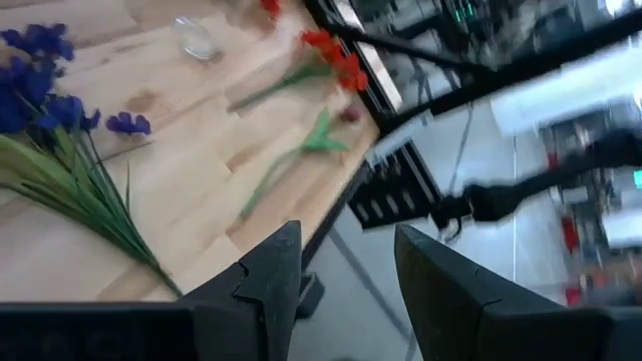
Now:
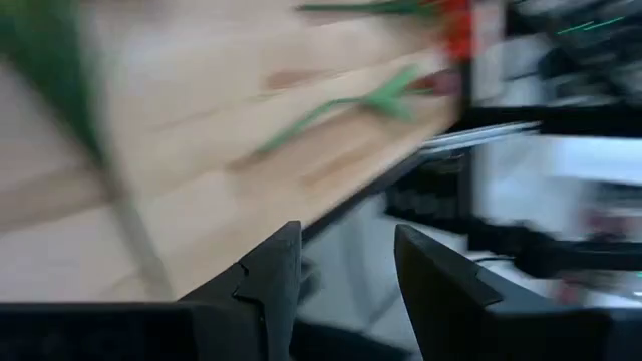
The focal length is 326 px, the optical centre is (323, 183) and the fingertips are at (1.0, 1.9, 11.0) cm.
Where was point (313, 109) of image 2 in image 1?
[269, 169]
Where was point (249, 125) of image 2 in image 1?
[229, 198]
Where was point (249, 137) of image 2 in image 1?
[233, 206]
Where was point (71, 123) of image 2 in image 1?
[118, 245]
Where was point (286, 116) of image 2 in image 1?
[252, 182]
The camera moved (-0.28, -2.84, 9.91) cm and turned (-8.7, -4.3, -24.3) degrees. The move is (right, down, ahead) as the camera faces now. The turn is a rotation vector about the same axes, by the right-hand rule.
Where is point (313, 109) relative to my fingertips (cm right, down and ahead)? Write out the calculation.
In image 1: (269, 169)
Lens distortion: small
Corrected for the turn = (269, 169) rotated by (8.7, 4.3, 24.3) degrees = (313, 104)
Parallax in y = 104 - 109 = -5 px, too small to triangulate
Estimated depth: about 32.2 cm
Right of the camera = (x - centre x) * depth / focal length = (313 - 323) * 32.2 / 326 = -1.0 cm
Down from the camera = (y - centre y) * depth / focal length = (109 - 183) * 32.2 / 326 = -7.3 cm
From the fingertips = (right, down, depth) - fingertips = (-1.0, -7.3, 32.2) - (1.0, 1.9, 11.0) = (-2.0, -9.2, 21.2) cm
Would closing now pinch that exact spot? no
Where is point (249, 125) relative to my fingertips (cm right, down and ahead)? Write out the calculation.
In image 1: (229, 198)
Lens distortion: small
Corrected for the turn = (229, 198) rotated by (8.7, 4.3, 24.3) degrees = (266, 115)
Parallax in x = 266 - 249 = 17 px
Pixels from centre = 266 - 323 = -57 px
Depth = (focal length * move right - pixels from centre * move ahead) / parallax = (326 * (-0.28) - (-57) * 9.91) / 17 = (-91.28 - (-564.87)) / 17 = 473.59 / 17 = 27.9 cm
Right of the camera = (x - centre x) * depth / focal length = (249 - 323) * 27.9 / 326 = -6.3 cm
Down from the camera = (y - centre y) * depth / focal length = (125 - 183) * 27.9 / 326 = -5.0 cm
From the fingertips = (right, down, depth) - fingertips = (-6.3, -5.0, 27.9) - (1.0, 1.9, 11.0) = (-7.3, -6.9, 16.9) cm
Would closing now pinch that exact spot? no
